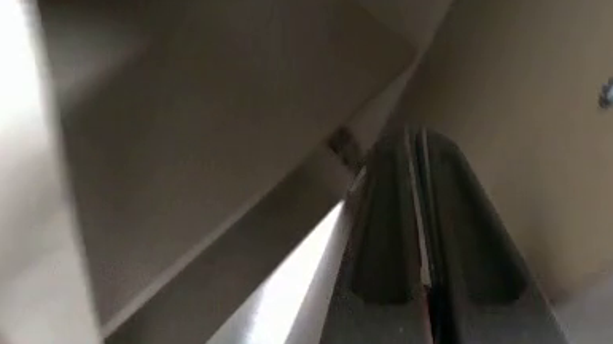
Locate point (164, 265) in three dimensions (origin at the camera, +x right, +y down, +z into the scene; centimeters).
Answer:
(-8.3, 5.6, 32.5)

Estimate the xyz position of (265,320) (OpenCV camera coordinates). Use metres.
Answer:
(-0.054, 0.201, 0.719)

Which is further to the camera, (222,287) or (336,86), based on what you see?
(222,287)

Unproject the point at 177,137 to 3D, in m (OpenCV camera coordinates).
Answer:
(-0.089, -0.024, 0.381)

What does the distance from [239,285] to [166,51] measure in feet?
0.984

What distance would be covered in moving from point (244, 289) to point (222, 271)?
1.33 inches

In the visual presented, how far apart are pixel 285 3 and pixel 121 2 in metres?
0.138

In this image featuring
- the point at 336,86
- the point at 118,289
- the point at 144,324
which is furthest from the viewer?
the point at 144,324

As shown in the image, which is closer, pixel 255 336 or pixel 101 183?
pixel 101 183

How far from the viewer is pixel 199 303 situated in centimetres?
60.0

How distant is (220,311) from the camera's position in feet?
1.964

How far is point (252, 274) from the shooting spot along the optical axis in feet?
2.063

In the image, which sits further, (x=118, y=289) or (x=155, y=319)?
(x=155, y=319)

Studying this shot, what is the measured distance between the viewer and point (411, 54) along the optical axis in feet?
1.600

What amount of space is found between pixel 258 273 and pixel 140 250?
31.6 centimetres

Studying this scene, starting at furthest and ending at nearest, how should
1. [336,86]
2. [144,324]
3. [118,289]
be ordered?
[144,324] → [336,86] → [118,289]

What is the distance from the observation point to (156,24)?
1.439 ft

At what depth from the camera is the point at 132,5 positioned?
0.446 m

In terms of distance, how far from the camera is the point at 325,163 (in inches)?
26.37

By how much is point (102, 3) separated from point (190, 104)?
121 mm

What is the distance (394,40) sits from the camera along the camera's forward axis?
49.1 centimetres

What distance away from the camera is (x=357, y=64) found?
0.463 meters

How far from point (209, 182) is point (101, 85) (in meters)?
0.109
